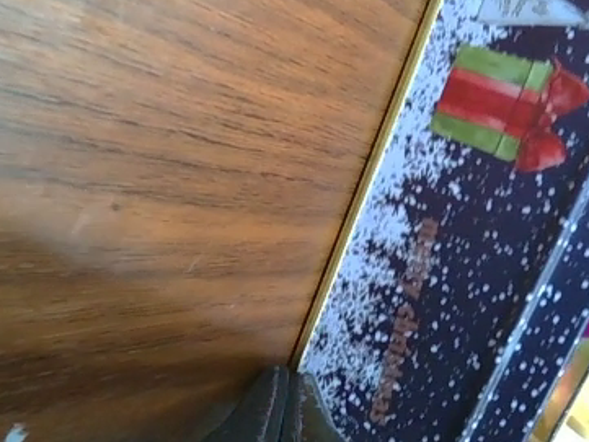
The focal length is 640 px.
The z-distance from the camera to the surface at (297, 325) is 148 mm.
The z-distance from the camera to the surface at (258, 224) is 118 mm.
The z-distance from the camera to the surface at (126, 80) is 82 mm.
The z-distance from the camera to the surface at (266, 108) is 106 mm.
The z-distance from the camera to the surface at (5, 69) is 69 mm.
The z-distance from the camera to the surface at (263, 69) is 101 mm.
